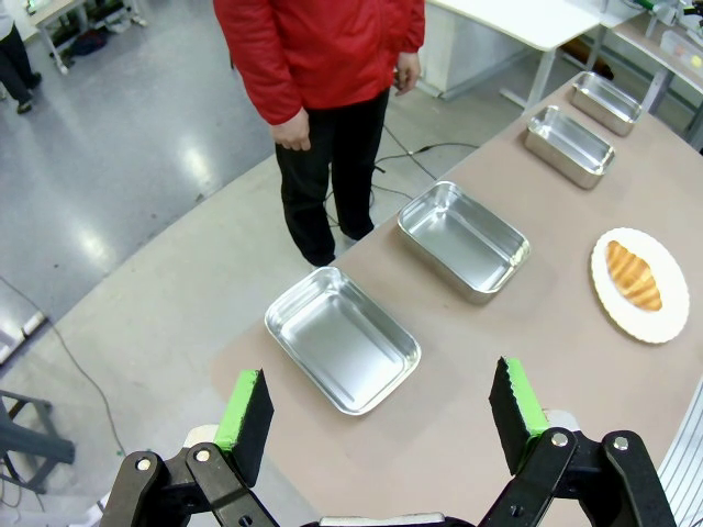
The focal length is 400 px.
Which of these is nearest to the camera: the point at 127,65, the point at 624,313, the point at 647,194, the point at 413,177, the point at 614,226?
the point at 624,313

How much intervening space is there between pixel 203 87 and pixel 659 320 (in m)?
2.667

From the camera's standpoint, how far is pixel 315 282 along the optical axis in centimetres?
54.0

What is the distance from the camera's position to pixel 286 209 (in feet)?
4.220

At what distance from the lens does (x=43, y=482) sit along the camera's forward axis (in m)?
1.126

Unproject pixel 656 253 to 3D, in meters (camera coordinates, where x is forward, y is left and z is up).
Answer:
(0.587, -0.562, 0.031)

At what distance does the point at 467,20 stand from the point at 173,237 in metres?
1.847

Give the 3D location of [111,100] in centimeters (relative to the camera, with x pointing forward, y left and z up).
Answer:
(236.1, 175.7, 123.7)

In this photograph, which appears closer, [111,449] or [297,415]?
[297,415]

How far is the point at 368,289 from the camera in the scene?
0.580 metres

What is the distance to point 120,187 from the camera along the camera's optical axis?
1.909 meters

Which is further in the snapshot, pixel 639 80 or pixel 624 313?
pixel 639 80

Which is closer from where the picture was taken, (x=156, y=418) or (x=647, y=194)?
(x=647, y=194)

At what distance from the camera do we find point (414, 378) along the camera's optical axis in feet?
1.676

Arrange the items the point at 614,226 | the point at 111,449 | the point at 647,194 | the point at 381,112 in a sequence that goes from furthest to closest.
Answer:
the point at 111,449
the point at 381,112
the point at 647,194
the point at 614,226

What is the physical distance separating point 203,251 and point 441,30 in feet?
5.330

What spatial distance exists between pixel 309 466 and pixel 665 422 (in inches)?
21.20

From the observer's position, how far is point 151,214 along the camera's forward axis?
71.03 inches

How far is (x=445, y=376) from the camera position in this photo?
511 millimetres

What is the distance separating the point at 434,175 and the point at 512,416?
184.7 centimetres

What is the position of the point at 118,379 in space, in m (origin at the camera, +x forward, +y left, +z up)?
(1.392, 0.953, -0.447)

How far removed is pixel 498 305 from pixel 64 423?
5.580ft

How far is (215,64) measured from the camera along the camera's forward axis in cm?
247.0
